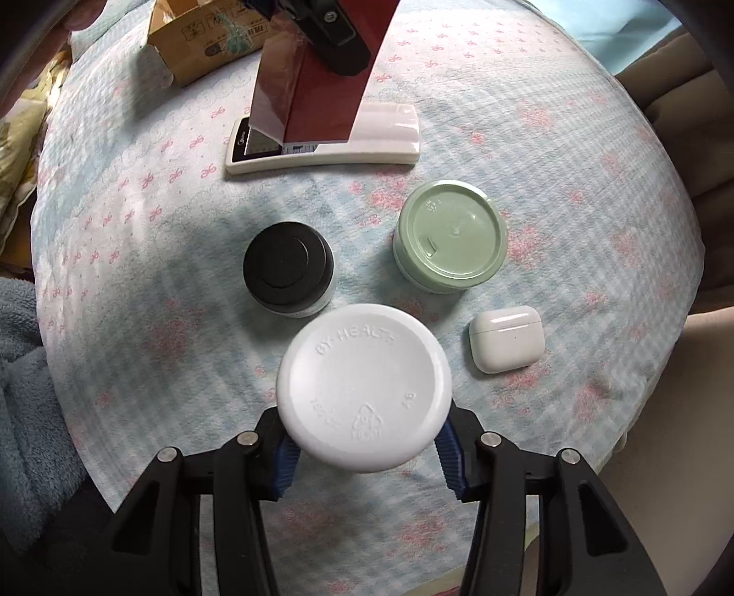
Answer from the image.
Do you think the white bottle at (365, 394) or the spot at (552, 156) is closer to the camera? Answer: The white bottle at (365, 394).
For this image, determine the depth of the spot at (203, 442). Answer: 19.6 cm.
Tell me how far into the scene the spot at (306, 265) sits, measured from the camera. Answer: 16.3 cm.
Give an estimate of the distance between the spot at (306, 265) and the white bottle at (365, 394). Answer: 10.6 cm.
